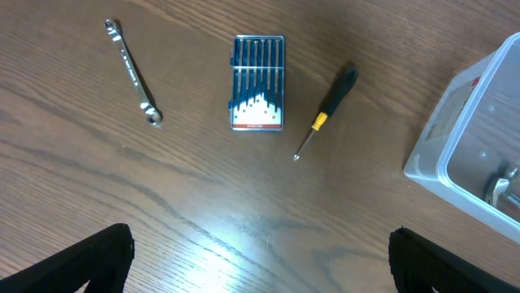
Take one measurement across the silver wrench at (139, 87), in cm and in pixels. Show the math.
True span ≈ 17.2 cm
Opposite edges: (107, 19), (157, 126)
Span in the image = √((157 − 107)² + (126 − 19)²) = 118 px
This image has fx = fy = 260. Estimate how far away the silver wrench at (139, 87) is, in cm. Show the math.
Depth = focal length × true span / span in the image = 260 × 17.2 / 118 = 37.9 cm
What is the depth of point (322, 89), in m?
0.37
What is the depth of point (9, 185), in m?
0.36
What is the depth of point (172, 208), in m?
0.35
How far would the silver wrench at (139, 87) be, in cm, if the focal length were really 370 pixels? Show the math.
Depth = focal length × true span / span in the image = 370 × 17.2 / 118 = 53.9 cm
